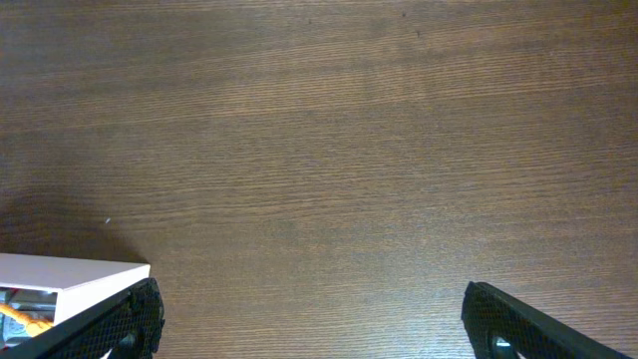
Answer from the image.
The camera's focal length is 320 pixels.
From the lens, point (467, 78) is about 32.0 centimeters away.
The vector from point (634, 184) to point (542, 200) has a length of 8.8 centimeters.
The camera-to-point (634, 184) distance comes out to 30.4 centimeters.
